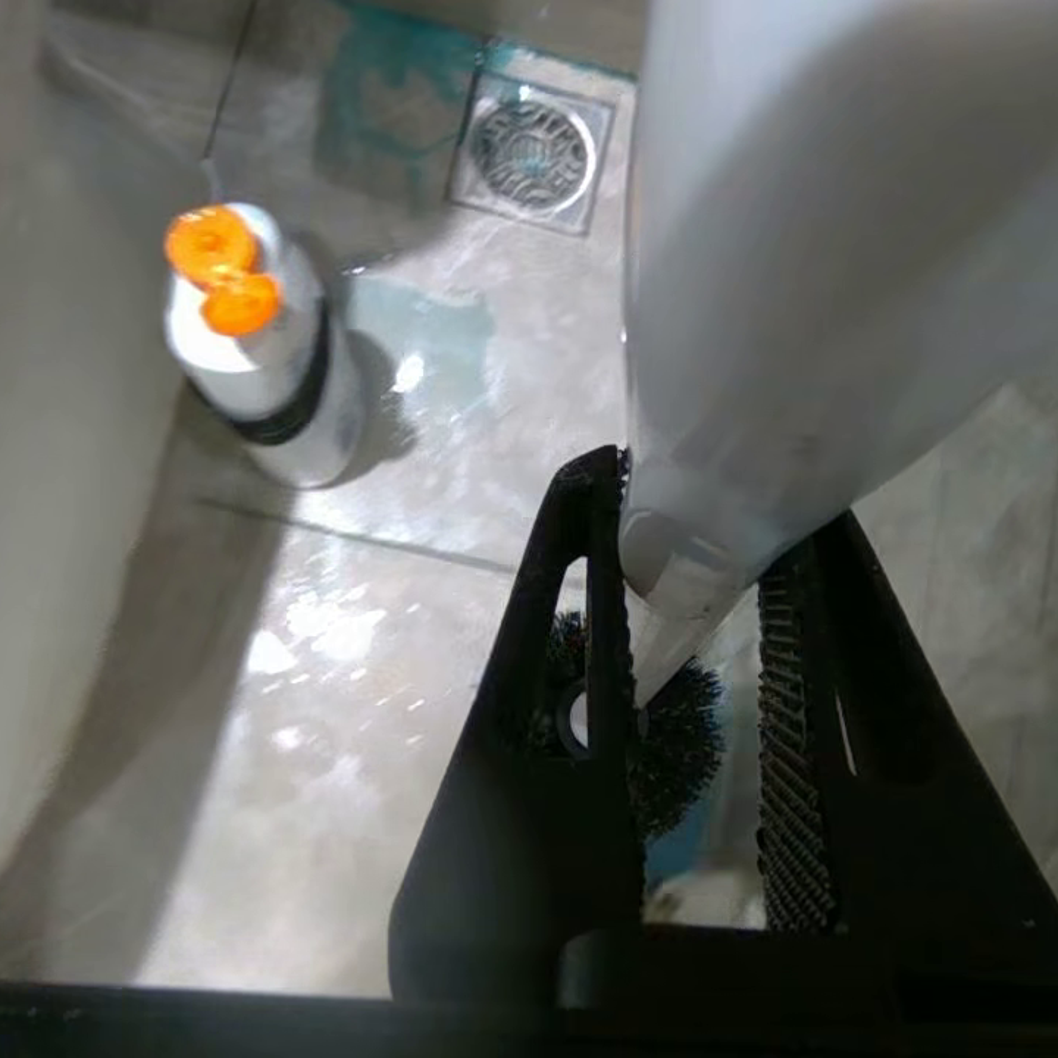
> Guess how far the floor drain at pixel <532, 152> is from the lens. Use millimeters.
657 mm
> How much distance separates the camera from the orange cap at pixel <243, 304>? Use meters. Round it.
0.35 m
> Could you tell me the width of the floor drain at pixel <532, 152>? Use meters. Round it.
0.10 m
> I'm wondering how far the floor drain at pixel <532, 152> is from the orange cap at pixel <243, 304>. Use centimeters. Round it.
37 cm
